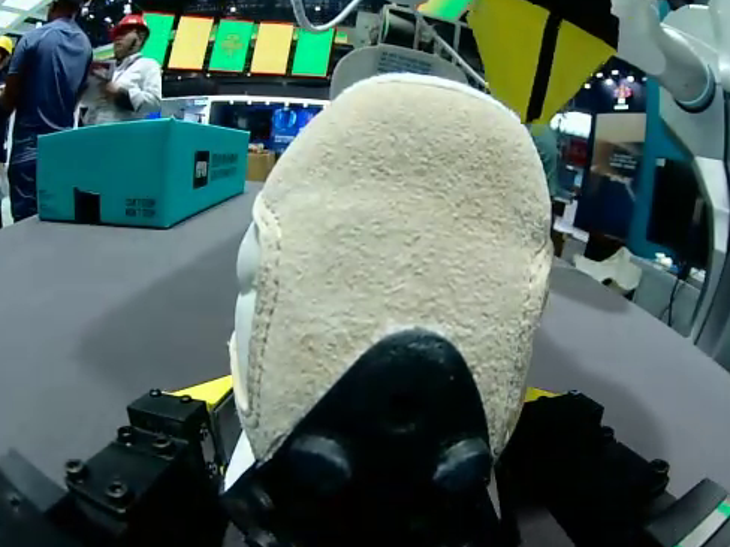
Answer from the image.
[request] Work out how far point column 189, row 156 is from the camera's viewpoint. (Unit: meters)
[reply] 0.369 meters
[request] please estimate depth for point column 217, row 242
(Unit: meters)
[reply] 0.325 meters
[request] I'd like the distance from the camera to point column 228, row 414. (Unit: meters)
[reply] 0.083 meters
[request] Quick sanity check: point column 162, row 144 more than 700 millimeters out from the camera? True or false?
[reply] false
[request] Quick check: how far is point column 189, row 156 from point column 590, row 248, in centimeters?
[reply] 377.5 centimeters
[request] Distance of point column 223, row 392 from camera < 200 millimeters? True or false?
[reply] true
